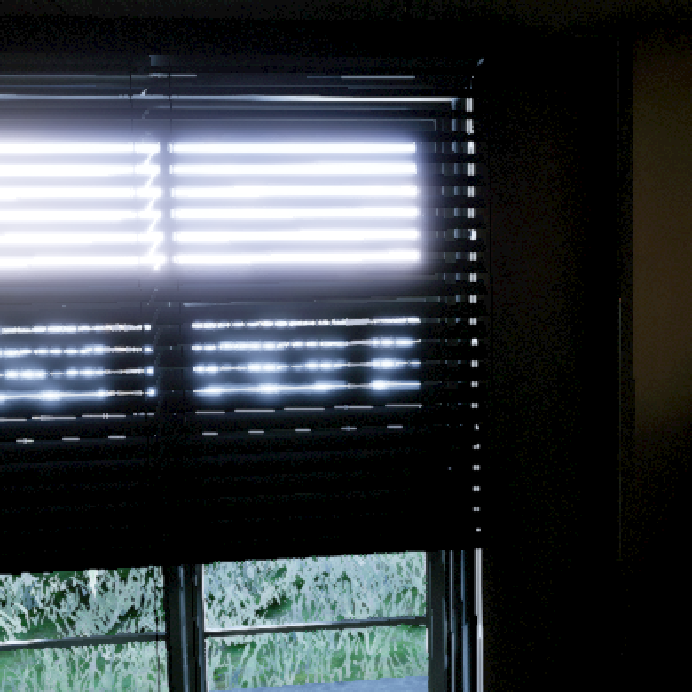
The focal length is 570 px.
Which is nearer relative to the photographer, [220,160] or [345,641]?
[220,160]

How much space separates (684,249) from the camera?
5.68 feet

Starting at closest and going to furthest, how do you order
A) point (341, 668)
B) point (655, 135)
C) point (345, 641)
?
point (655, 135) < point (341, 668) < point (345, 641)

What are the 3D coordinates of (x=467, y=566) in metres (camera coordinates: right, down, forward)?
(0.42, 0.75, 1.89)

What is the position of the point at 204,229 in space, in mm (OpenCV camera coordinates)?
(-424, -359, 1817)

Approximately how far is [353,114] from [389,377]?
0.84 meters

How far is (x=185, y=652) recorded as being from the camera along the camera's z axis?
1.99m

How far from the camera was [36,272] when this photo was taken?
73.4 inches

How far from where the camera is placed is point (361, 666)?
144 inches

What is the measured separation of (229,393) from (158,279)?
44 centimetres

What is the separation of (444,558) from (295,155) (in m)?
1.43

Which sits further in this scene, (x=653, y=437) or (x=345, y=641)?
(x=345, y=641)

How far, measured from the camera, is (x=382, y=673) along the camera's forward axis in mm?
3665

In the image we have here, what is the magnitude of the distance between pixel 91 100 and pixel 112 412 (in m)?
0.96

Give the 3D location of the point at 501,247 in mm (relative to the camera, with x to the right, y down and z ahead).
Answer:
(525, -329, 1851)

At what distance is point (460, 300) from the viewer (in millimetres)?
1855

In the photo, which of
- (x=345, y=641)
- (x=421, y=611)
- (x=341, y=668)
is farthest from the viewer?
(x=421, y=611)

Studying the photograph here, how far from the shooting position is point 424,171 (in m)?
1.88

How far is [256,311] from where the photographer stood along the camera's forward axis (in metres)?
1.85

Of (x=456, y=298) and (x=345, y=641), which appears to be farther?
(x=345, y=641)

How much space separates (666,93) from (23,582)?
6.16 m

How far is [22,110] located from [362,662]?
3473 millimetres

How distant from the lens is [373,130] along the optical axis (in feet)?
6.18
